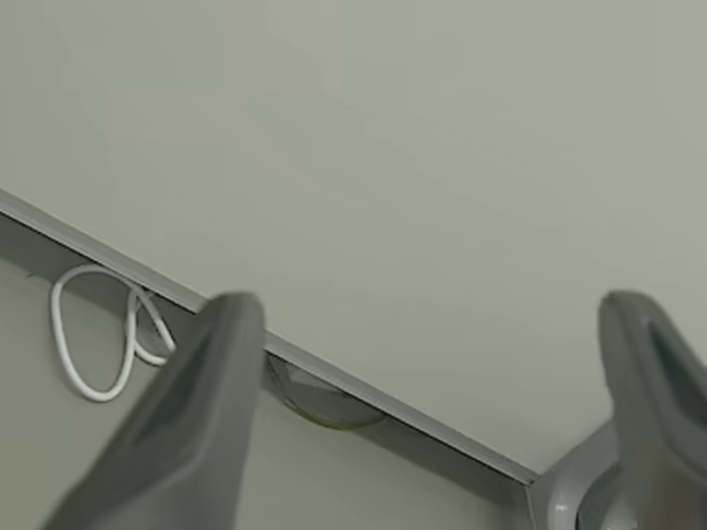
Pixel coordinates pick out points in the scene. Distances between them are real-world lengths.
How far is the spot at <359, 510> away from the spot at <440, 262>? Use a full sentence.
The straight-line distance between the spot at <359, 510> and the spot at <440, 262> is 26.1 cm.
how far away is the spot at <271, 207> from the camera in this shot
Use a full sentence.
The spot at <271, 207> sits 76.7 cm from the camera.
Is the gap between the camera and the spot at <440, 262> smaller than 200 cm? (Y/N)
Y.
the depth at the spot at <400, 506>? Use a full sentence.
Looking through the camera, the spot at <400, 506> is about 90.5 cm away.
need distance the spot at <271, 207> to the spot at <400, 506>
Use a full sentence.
The direct distance between the spot at <271, 207> and the spot at <400, 506> works out to 34.4 cm.
